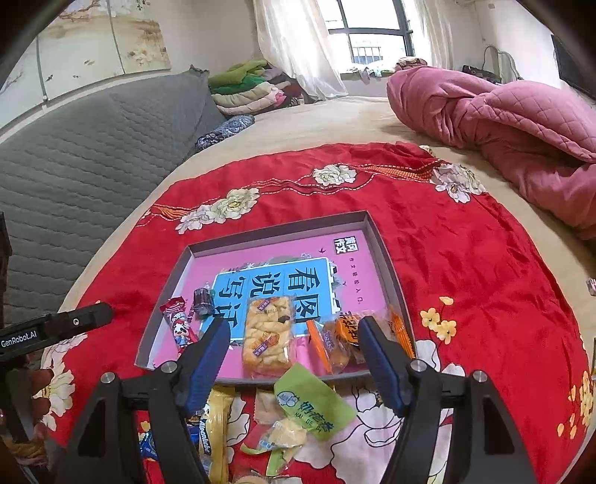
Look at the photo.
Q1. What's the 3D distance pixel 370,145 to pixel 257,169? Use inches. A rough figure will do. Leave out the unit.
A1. 12

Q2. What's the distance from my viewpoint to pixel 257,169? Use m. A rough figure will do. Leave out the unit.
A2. 0.57

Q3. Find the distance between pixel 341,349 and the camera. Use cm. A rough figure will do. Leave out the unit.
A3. 18

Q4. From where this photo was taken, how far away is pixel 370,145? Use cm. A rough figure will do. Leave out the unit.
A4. 50

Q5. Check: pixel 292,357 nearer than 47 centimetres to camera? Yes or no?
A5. Yes

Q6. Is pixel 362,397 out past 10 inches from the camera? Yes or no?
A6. No

